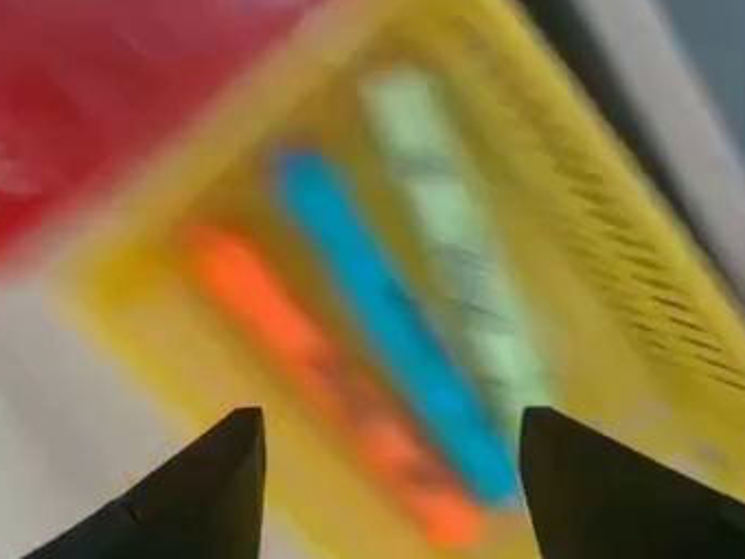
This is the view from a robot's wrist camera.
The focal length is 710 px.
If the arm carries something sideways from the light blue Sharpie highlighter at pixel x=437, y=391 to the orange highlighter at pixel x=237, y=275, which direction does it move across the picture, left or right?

Left.

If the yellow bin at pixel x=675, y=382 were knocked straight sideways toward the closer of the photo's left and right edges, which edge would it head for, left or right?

Right.

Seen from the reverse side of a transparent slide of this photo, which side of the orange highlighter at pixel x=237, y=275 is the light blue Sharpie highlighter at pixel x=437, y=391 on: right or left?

Left.

